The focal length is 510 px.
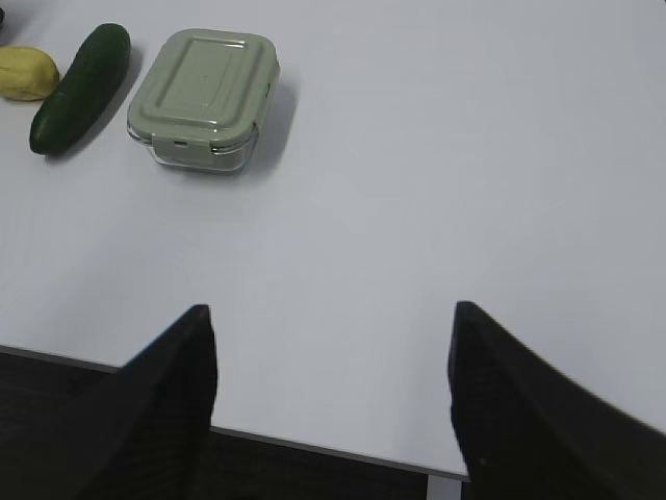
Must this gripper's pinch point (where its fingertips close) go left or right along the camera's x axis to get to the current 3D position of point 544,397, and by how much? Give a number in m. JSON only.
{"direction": "right", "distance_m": 0.033}

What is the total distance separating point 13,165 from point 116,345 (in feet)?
0.68

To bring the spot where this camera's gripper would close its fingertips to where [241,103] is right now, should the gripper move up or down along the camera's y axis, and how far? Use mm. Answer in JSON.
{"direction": "up", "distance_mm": 128}

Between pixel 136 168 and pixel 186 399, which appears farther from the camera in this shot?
pixel 136 168

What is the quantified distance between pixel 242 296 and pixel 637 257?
302 mm

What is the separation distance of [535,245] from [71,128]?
399 millimetres

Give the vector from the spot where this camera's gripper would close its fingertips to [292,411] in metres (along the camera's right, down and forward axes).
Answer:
(-0.026, 0.090, 0.206)

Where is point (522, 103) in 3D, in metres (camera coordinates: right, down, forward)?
(0.181, -0.122, 0.494)

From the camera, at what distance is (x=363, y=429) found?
0.32m

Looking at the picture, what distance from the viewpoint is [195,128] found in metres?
0.40

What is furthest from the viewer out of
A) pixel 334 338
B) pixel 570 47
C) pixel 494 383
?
pixel 570 47

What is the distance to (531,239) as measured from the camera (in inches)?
15.93

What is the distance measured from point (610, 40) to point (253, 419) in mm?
527

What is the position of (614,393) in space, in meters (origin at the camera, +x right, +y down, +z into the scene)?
(0.182, 0.106, 0.335)

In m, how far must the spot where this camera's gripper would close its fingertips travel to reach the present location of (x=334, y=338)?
0.24

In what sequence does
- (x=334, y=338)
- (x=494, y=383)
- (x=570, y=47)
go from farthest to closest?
(x=570, y=47), (x=334, y=338), (x=494, y=383)

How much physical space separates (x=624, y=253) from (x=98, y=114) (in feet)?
1.52

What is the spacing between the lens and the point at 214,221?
0.41 meters

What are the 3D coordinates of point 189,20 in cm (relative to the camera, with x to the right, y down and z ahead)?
(-16.0, -23.1, 56.6)

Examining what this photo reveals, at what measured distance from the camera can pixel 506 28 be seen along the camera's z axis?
56.3cm

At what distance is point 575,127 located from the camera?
476 millimetres

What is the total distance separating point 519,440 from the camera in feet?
0.27

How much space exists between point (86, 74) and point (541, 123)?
417 millimetres

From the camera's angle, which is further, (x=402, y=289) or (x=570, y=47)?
(x=570, y=47)

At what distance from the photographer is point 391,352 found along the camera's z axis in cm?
35.0

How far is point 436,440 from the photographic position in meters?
0.32
